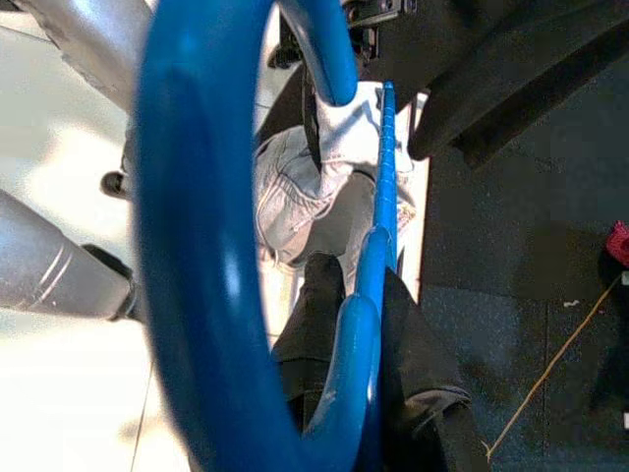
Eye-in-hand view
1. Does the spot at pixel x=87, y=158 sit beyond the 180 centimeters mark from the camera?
nope
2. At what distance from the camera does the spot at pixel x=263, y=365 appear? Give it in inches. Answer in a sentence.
From the lens, the spot at pixel x=263, y=365 is about 2.7 inches away.
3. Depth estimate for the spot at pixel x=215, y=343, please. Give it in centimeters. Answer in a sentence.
The estimated depth of the spot at pixel x=215, y=343 from the camera is 6.5 centimeters.
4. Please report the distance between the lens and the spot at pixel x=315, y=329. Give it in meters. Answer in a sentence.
From where the picture was taken, the spot at pixel x=315, y=329 is about 0.076 meters away.
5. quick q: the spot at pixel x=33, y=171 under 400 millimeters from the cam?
nope
